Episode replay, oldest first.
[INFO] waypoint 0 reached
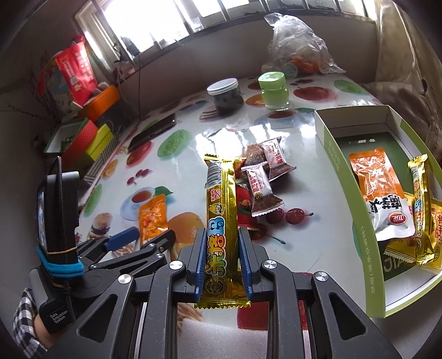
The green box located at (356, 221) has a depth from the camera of 0.117m.
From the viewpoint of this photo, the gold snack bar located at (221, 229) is 0.109m away.
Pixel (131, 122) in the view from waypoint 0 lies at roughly 0.647m from the camera.
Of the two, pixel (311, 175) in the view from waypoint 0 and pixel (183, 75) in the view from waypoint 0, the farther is pixel (183, 75) in the view from waypoint 0.
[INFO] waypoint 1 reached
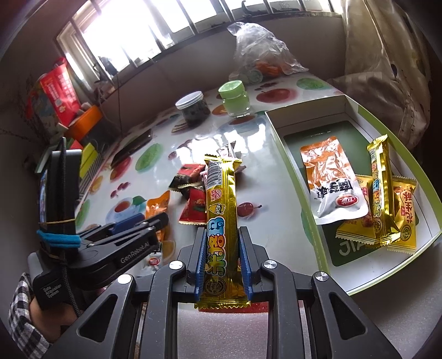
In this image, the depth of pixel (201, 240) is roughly 0.103m.
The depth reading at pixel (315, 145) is 0.186m.
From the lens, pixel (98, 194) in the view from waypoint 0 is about 0.354m away.
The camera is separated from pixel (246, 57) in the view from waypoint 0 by 0.445m.
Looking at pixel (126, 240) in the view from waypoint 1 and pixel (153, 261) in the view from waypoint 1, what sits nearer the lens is pixel (126, 240) in the view from waypoint 1.
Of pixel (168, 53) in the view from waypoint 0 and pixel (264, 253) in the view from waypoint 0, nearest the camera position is pixel (264, 253) in the view from waypoint 0.
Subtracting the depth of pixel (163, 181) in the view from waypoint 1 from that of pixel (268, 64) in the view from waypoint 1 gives 0.091m.
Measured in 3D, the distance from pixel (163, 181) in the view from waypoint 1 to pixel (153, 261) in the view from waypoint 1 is 0.141m.
